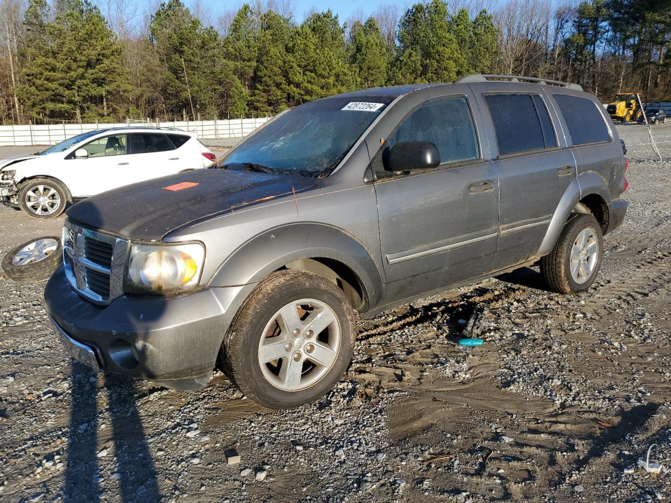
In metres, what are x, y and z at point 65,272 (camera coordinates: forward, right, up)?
(3.62, -1.78, -0.14)

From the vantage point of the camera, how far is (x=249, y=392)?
3.09 meters

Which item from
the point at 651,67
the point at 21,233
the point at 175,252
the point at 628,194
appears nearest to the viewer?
the point at 175,252

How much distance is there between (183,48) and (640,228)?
50.3 metres

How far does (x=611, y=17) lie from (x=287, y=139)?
234 ft

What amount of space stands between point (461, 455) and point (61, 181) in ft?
32.6

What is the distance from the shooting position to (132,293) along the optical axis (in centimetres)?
289

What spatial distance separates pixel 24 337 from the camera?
4.47 m

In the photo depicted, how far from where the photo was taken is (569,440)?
9.62 ft

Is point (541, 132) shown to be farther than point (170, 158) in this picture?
No

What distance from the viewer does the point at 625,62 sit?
6638cm

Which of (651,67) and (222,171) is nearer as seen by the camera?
(222,171)

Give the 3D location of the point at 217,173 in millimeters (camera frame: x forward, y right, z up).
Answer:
(3885, -830, 549)

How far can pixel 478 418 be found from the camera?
3168 mm

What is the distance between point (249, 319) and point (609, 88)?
7661 cm

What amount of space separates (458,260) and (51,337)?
3.31 meters

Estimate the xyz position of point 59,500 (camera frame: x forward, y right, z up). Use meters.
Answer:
(2.53, -1.27, -1.14)

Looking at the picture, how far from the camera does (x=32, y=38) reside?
2007 inches

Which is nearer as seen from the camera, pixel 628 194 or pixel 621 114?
pixel 628 194

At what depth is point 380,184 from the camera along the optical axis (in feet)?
11.8

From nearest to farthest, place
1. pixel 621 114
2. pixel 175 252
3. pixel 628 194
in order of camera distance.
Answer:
pixel 175 252, pixel 628 194, pixel 621 114

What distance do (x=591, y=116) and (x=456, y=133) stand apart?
2058 mm

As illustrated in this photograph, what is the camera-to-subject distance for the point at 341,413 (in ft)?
10.7
